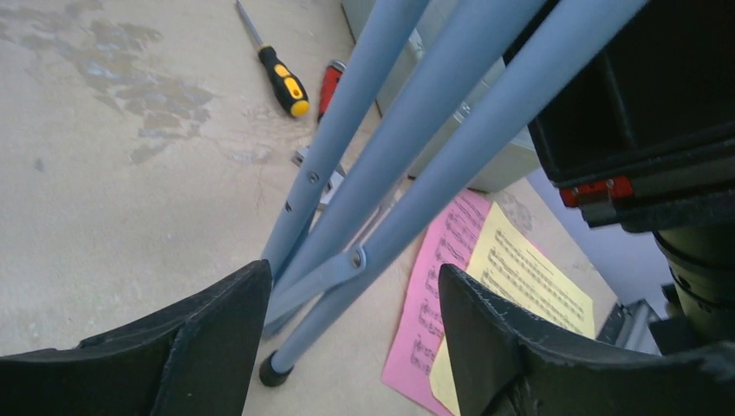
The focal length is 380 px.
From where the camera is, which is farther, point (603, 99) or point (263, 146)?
point (263, 146)

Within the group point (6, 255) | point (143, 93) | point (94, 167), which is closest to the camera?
point (6, 255)

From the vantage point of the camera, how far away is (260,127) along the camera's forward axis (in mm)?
374

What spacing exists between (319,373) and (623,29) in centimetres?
26.1

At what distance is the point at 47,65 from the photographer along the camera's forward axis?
288 mm

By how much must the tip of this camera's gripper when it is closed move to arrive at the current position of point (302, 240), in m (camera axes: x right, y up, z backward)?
(-0.026, 0.010, -0.031)

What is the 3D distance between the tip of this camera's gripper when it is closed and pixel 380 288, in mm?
202

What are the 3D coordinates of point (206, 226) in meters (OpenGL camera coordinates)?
(-0.127, -0.013, -0.286)

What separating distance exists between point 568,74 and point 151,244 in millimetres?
266

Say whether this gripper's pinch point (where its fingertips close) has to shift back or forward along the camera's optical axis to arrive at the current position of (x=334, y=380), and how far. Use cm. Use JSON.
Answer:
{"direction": "forward", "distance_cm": 12.5}

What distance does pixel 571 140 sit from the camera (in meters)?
0.12

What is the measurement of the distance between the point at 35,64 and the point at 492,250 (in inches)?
18.89

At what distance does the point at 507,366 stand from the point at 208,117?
13.54 inches

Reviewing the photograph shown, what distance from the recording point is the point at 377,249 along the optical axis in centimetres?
13.9

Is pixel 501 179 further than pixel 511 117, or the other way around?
pixel 501 179

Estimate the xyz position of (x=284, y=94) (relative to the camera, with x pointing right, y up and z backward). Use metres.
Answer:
(-0.092, 0.121, -0.394)

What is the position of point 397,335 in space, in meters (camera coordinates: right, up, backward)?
(0.022, -0.109, -0.321)

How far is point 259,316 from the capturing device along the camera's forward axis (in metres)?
0.14

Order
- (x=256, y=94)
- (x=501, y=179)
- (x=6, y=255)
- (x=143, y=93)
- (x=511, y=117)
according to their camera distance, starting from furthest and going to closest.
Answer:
(x=501, y=179)
(x=256, y=94)
(x=143, y=93)
(x=6, y=255)
(x=511, y=117)

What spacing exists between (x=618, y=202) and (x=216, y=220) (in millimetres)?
267

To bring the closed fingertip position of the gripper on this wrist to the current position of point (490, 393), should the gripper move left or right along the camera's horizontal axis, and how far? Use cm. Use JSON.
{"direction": "right", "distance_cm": 3.5}

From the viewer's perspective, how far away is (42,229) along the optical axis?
22.6 centimetres

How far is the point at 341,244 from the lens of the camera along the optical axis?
162 millimetres

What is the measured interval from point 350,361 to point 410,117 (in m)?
0.23

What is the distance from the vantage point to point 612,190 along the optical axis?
0.374 ft

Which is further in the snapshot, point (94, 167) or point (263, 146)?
point (263, 146)

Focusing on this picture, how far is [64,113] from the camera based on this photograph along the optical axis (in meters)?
0.27
